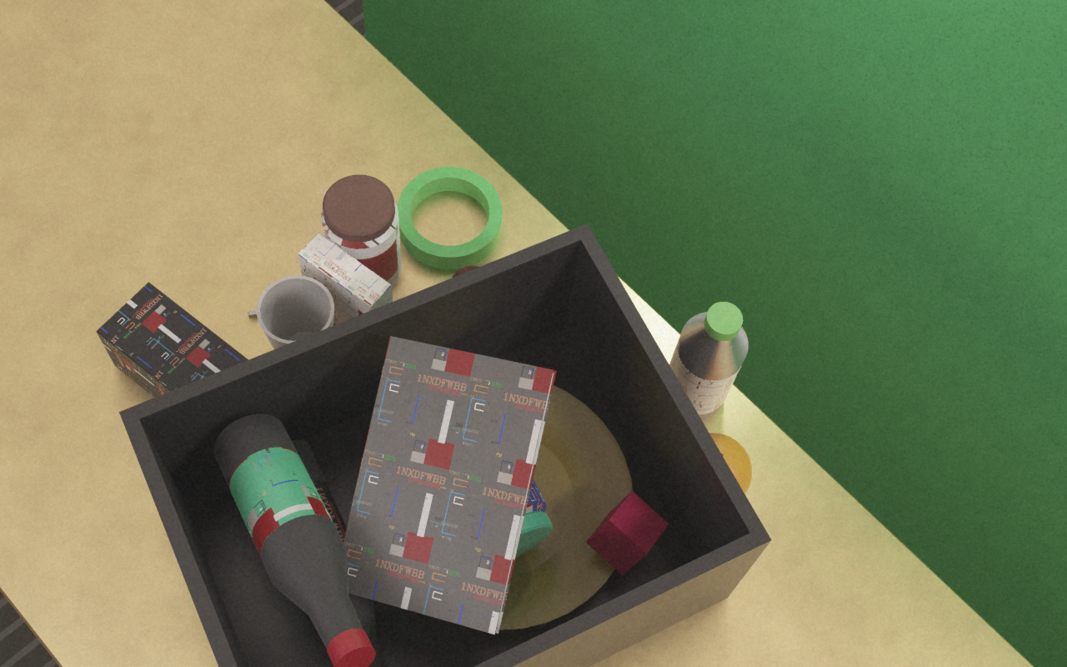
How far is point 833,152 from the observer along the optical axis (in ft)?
4.422

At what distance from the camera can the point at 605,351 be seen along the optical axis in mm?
1139

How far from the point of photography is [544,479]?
1145mm

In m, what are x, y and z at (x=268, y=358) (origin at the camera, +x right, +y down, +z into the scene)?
(-0.205, 0.020, 1.018)

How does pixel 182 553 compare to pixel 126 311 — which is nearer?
pixel 182 553

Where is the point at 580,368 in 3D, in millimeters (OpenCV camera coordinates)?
(44, 33, 1215)

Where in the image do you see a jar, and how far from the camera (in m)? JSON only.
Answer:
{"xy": [364, 223], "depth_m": 1.135}

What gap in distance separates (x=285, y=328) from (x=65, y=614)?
0.306 meters

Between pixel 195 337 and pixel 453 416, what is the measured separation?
0.894ft

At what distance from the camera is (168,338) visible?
1127 mm

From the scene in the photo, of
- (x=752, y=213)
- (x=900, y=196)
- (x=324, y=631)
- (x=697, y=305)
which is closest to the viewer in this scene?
(x=324, y=631)

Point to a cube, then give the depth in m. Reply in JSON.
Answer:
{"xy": [627, 533], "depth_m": 1.063}

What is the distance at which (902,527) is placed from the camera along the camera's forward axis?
5.704 ft

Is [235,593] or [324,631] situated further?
[235,593]

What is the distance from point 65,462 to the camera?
1.148 meters

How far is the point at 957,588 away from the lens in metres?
1.728

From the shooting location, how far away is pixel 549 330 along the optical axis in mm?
1219

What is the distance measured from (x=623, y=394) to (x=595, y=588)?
0.168 m

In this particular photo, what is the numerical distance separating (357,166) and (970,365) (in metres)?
0.677
